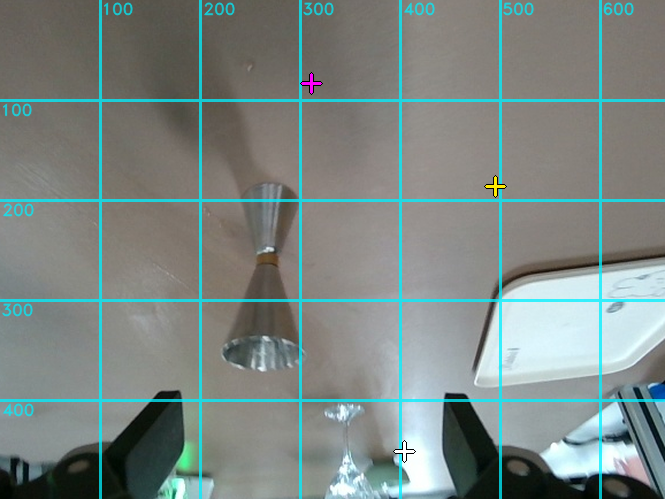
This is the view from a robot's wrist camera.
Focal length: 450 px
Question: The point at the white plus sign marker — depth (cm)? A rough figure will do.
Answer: ~109 cm

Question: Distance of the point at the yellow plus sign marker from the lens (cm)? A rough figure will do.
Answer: ~32 cm

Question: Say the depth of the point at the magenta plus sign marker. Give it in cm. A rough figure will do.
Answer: ~24 cm

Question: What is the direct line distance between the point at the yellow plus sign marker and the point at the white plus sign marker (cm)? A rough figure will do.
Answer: ~95 cm

